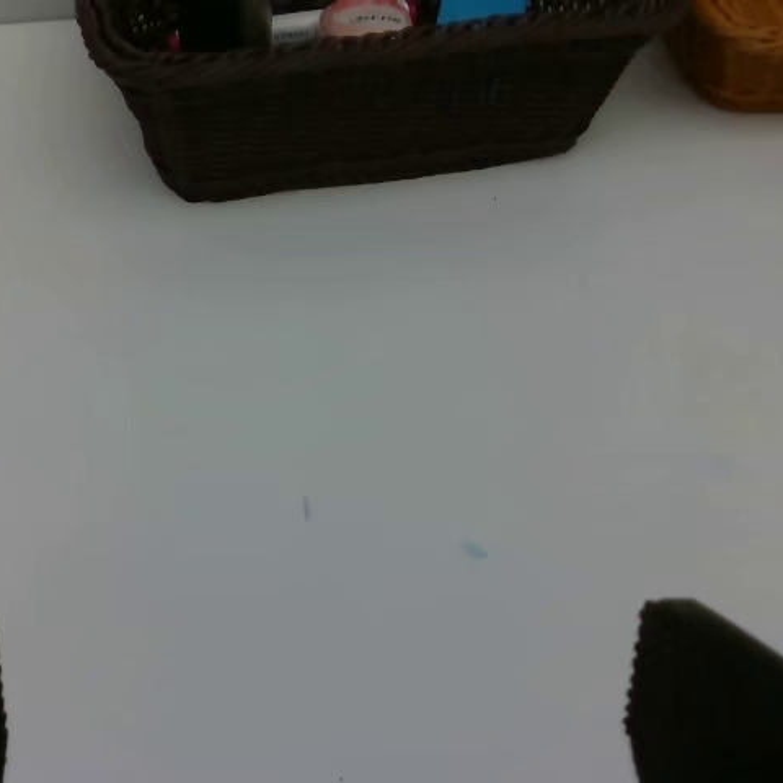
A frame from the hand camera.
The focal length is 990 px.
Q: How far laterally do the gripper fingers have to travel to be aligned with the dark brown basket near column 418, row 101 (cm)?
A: Right: 6.2 centimeters
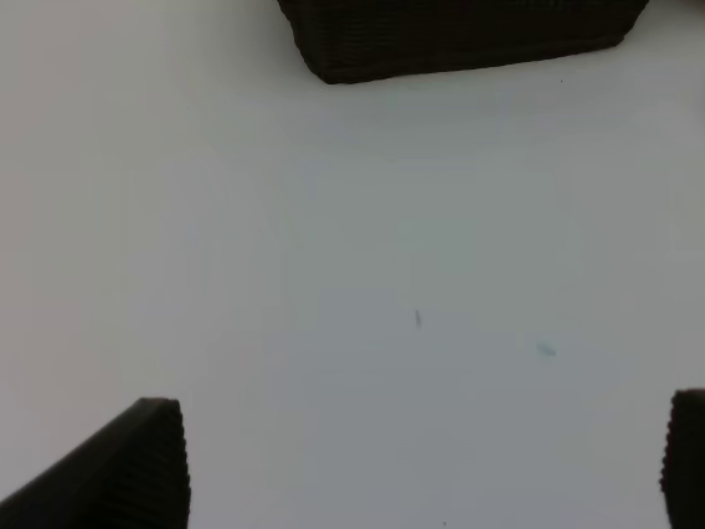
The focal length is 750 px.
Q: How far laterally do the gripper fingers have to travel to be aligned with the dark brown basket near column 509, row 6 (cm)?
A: Right: 6.6 centimeters
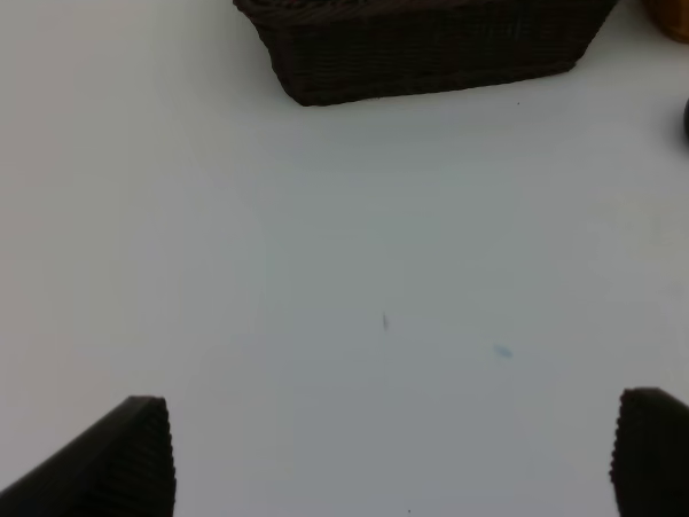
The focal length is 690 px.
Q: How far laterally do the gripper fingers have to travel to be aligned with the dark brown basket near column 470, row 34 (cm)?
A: Right: 6.6 centimeters
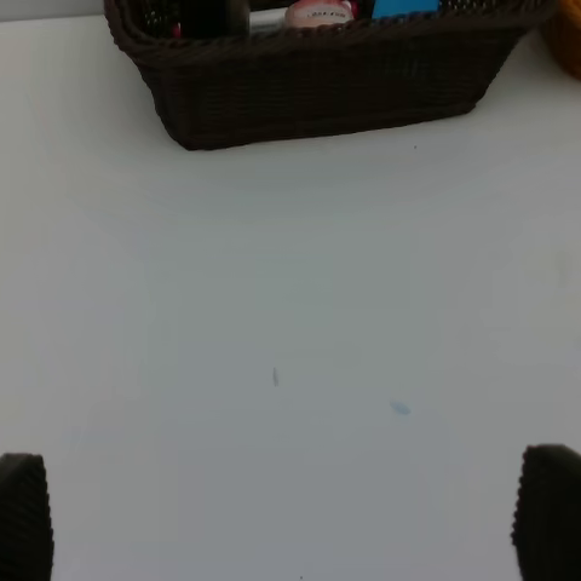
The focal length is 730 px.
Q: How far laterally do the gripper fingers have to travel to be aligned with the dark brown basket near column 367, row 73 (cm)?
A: Right: 6.8 centimeters
